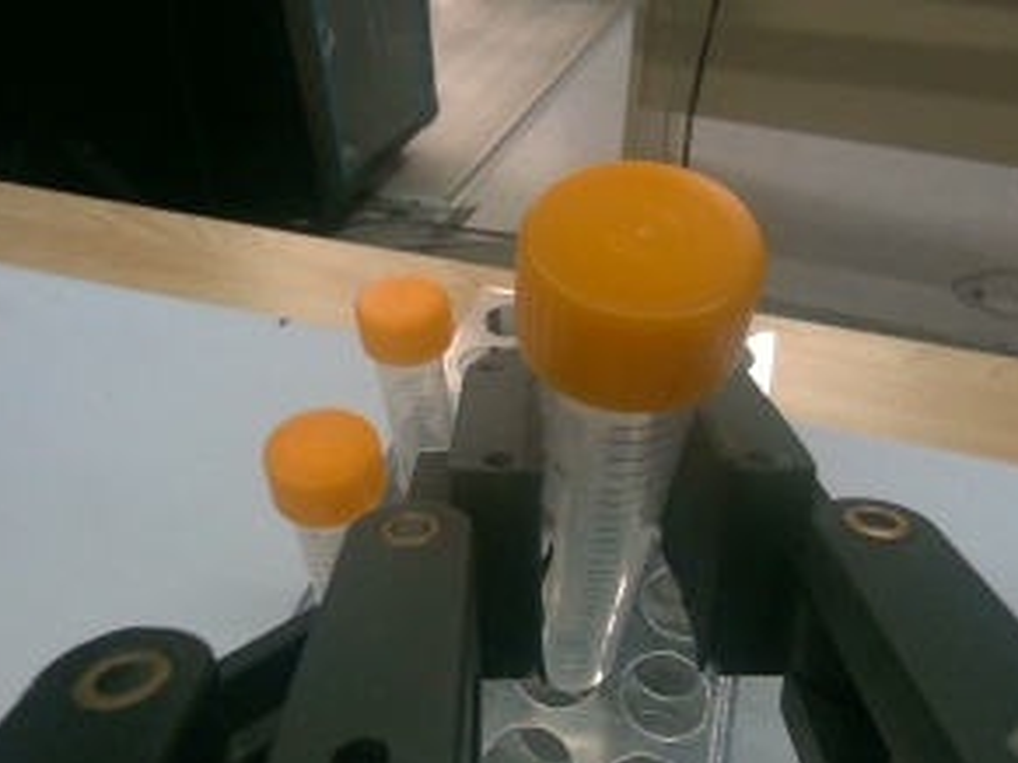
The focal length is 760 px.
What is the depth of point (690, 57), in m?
1.33
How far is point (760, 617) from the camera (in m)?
0.08
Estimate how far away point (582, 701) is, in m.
0.16
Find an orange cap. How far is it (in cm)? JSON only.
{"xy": [641, 260], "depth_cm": 6.1}
